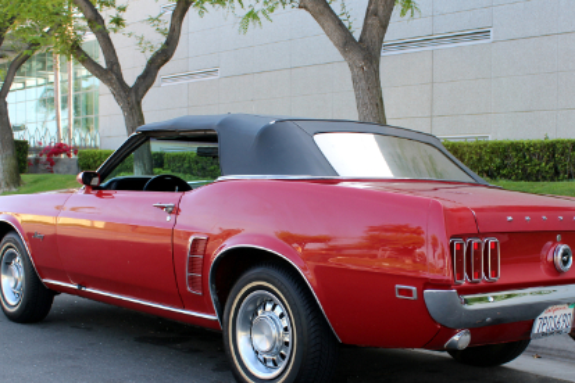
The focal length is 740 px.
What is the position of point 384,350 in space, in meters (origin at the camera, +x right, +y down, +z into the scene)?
(0.72, 1.19, 5.49)

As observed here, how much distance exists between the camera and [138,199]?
16.4 feet

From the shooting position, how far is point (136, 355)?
5.25m

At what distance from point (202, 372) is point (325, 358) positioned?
128 centimetres

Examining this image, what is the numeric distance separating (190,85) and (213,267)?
21.7 m

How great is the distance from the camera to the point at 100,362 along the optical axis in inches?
199

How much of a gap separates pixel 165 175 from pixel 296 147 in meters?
1.26

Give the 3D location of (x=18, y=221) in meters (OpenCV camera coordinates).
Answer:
(-2.19, 0.25, 6.18)

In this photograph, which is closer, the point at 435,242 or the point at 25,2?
the point at 435,242

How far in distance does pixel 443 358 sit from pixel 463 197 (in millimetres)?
1990

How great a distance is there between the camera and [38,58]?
43.8 metres

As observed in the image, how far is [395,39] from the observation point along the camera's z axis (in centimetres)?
1907

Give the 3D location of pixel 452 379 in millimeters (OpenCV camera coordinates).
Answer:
(1065, 1218, 4727)

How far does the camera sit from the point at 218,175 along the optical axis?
4.68 metres

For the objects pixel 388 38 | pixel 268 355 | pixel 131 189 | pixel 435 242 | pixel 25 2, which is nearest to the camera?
pixel 435 242

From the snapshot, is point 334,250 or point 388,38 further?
point 388,38

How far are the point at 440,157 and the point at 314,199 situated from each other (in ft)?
5.11

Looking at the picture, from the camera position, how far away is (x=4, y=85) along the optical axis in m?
22.9

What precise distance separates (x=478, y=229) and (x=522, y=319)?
0.55 meters

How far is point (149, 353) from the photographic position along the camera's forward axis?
5.34 metres

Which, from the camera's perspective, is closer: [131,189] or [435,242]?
[435,242]

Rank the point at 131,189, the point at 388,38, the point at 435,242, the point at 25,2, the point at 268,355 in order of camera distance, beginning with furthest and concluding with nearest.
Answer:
the point at 388,38 → the point at 25,2 → the point at 131,189 → the point at 268,355 → the point at 435,242

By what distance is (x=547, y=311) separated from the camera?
147 inches
